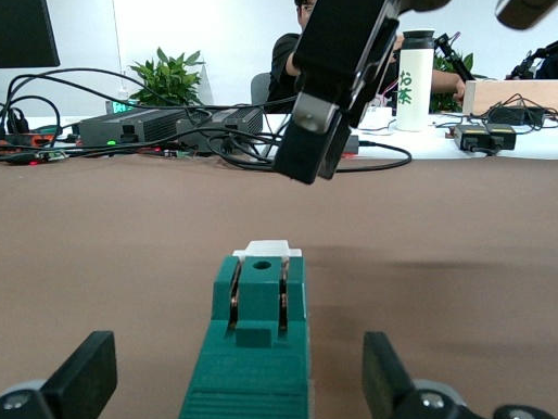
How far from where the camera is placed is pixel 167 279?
11.48 inches

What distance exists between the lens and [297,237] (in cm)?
35.7

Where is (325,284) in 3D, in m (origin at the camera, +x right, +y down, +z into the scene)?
(0.030, 0.050, 0.280)

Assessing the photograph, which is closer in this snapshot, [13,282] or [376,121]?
[13,282]

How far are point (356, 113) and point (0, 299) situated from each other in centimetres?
26.2

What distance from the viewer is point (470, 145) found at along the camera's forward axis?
709mm

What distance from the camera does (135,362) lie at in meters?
0.21

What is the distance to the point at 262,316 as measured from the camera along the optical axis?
0.601 ft

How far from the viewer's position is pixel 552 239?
0.34 meters

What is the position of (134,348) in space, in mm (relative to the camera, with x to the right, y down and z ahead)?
(-76, 73, 220)

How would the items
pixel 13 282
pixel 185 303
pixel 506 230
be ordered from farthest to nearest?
pixel 506 230, pixel 13 282, pixel 185 303

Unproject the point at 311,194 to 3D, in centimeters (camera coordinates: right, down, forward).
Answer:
(3.5, -1.6, 47.0)

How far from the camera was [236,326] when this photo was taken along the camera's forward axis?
183mm

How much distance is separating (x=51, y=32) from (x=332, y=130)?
761 mm

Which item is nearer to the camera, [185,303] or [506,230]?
[185,303]

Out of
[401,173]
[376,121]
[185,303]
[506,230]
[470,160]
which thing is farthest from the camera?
[376,121]

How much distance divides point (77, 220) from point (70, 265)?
0.10 meters

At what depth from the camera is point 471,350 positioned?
0.22 m

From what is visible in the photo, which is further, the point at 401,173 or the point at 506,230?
the point at 401,173

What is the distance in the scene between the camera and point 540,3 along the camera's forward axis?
0.21 metres

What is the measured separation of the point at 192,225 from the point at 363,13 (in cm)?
25.4

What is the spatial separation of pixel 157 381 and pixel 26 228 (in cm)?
26.6

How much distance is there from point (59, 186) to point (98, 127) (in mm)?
244
